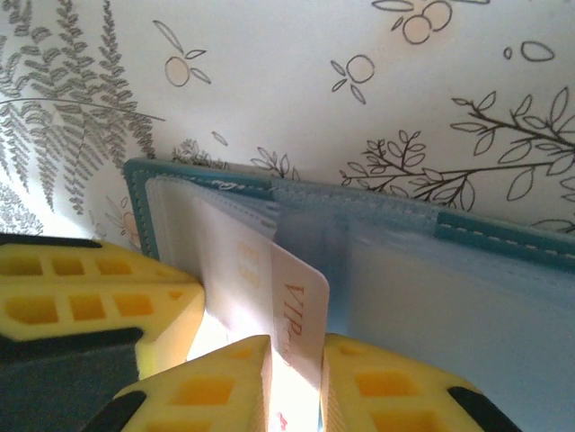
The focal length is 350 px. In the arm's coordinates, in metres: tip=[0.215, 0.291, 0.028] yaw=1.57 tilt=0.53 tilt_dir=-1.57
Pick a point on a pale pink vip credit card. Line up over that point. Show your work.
Pale pink vip credit card: pixel (262, 292)
Going straight down, the gripper lands at: (294, 349)
Error right in the picture ≈ -0.011 m
Error up in the picture ≈ 0.013 m
Picture right, in the arm's axes = (cos(yaw), sin(yaw)) = (cos(1.57), sin(1.57)) = (0.001, 1.000)
Picture up, in the arm's axes = (-sin(yaw), cos(yaw)) = (-1.000, 0.001)
Move = error right * picture right + error up * picture up = -0.011 * (0.001, 1.000) + 0.013 * (-1.000, 0.001) = (-0.013, -0.011) m
New position = tip + move = (0.215, 0.291) + (-0.013, -0.011) = (0.202, 0.280) m
Distance to move = sqrt((-0.013)^2 + (-0.011)^2) = 0.017 m
Lined up to begin with (within 0.02 m)? 0.017 < 0.02, so yes
